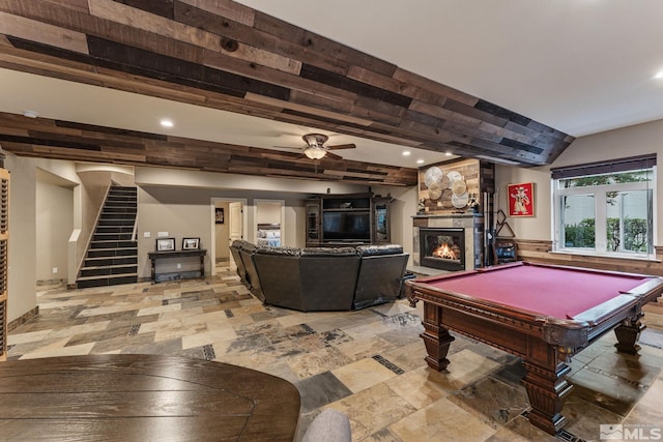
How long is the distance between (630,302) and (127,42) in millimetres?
3805

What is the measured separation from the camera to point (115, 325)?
376cm

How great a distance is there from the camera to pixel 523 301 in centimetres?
213

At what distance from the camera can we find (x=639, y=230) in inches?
164

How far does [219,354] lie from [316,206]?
19.0 ft

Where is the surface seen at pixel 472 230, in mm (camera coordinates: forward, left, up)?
(5438, -2765, -182)

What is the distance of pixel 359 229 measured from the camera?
8.23 metres

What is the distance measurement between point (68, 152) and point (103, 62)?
127 inches

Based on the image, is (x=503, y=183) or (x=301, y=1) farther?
(x=503, y=183)

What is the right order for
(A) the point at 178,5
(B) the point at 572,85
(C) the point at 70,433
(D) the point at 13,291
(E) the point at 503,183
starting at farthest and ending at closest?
(E) the point at 503,183 → (D) the point at 13,291 → (B) the point at 572,85 → (A) the point at 178,5 → (C) the point at 70,433

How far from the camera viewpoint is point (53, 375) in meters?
1.02

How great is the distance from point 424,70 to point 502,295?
2045mm

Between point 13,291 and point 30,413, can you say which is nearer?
point 30,413

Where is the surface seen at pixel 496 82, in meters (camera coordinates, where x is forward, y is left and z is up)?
(2.69, -1.60, 1.34)

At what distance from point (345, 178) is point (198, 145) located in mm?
3576

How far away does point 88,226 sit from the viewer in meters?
6.85

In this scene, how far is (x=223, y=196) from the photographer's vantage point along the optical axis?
291 inches

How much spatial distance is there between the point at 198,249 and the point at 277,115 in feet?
17.1

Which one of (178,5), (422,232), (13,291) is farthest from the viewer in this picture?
(422,232)

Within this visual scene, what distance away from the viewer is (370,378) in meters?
2.47

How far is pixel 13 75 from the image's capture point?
2.38 m

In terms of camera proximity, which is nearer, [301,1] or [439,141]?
[301,1]

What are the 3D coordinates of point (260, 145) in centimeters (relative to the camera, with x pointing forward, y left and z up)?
(479, 122, 130)
